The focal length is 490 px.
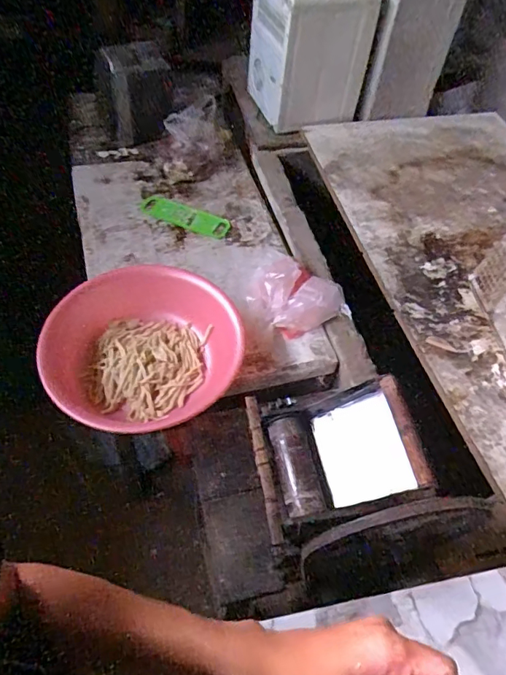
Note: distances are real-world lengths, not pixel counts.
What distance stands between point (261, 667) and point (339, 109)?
1.970 metres

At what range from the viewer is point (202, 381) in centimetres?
109.8

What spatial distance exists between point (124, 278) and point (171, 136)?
0.653 m

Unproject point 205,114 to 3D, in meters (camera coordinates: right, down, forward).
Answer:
(-0.162, -0.754, 1.663)

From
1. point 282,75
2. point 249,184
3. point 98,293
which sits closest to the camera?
point 98,293

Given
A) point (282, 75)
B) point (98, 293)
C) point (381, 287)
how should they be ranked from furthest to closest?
1. point (282, 75)
2. point (381, 287)
3. point (98, 293)

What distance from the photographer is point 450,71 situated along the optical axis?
6.150ft

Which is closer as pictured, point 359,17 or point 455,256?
point 455,256

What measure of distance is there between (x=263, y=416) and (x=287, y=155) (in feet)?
3.947

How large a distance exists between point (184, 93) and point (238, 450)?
4.118ft

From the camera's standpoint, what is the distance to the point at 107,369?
1077 mm

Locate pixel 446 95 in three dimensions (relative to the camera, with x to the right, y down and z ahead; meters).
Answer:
(0.761, -0.952, 1.944)

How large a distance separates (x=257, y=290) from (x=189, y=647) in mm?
972

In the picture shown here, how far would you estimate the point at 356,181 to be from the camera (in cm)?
160.8

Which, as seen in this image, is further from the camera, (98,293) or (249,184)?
(249,184)

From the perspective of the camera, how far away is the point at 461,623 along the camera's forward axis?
628mm

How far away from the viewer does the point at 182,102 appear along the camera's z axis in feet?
5.529

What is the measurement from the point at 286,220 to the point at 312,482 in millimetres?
978

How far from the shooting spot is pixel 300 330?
1195mm

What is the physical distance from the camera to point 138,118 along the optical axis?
1.863 meters

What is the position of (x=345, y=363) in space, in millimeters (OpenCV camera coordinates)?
(220, 63, 1178)

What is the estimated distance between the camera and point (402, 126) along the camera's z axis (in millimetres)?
1858

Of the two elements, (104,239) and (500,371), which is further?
(104,239)
